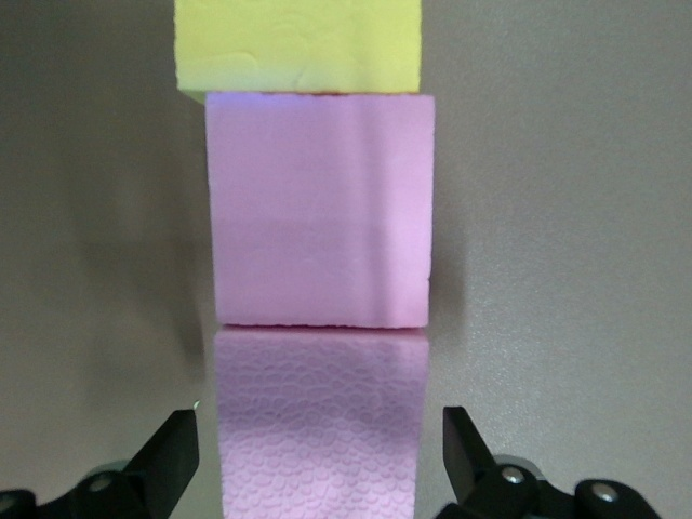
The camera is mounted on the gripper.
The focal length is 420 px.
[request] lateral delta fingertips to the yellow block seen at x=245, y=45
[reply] left: 1.5 cm
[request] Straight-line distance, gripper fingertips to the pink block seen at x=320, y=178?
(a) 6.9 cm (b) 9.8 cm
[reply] b
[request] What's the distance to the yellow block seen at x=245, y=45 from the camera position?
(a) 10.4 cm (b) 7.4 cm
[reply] a
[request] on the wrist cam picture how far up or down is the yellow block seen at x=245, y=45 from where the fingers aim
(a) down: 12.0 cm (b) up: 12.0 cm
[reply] b
